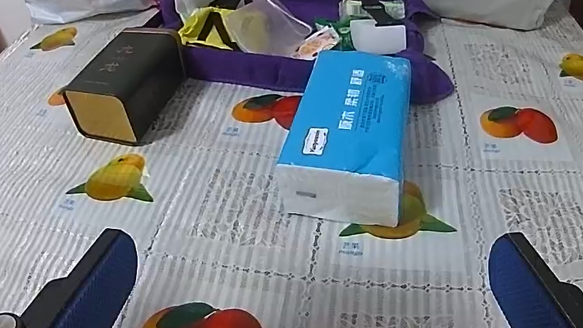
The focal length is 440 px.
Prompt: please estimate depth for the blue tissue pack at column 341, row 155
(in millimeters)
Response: Roughly 306 mm.

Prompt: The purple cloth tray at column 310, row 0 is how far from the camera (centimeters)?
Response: Roughly 61.1 cm.

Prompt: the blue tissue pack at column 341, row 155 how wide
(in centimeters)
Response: Roughly 8.4 cm.

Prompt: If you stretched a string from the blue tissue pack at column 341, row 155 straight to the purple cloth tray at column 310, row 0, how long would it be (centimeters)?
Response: Roughly 35.9 cm.

